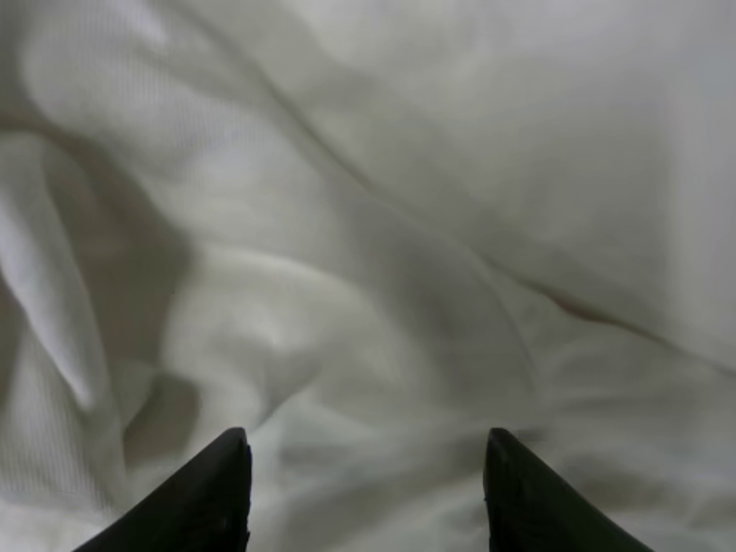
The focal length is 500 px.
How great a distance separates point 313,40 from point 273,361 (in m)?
0.07

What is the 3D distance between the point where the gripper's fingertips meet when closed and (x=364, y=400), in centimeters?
2.8

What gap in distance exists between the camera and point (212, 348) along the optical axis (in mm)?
117

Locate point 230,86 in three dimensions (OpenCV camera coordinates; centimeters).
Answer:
(-2.7, -3.7, 9.8)

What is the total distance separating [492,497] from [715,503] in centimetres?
9.3

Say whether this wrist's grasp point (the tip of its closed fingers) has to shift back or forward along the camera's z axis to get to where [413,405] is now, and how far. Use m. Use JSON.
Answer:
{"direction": "forward", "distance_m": 0.029}

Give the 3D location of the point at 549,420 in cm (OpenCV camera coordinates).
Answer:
(4.8, 3.8, 13.0)

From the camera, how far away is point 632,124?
0.359ft

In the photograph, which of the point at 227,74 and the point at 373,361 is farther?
the point at 373,361

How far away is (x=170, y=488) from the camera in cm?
6.9

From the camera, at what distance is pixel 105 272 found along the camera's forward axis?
0.11 meters

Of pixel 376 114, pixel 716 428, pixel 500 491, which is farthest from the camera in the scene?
pixel 716 428

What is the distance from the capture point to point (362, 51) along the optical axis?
0.329 feet

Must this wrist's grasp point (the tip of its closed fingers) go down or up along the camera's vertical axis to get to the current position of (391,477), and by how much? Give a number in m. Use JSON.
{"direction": "down", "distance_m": 0.019}

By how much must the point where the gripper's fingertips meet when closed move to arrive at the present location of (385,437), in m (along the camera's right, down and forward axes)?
(0.005, 0.007, 0.031)

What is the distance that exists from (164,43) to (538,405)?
0.12 meters

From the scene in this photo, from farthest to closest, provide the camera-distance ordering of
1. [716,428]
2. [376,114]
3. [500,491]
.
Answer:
[716,428]
[376,114]
[500,491]

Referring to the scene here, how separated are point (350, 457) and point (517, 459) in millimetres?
59

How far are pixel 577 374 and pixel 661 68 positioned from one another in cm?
7.4

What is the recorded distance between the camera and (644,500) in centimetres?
13.8

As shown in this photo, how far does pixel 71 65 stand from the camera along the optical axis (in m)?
0.10

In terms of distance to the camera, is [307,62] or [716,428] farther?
[716,428]

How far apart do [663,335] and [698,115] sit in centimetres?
5.5

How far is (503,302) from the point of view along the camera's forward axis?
0.389ft

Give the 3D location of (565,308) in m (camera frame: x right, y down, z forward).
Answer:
(0.049, 0.008, 0.123)

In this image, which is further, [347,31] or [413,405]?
[413,405]

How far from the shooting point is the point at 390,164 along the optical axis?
10.8 cm
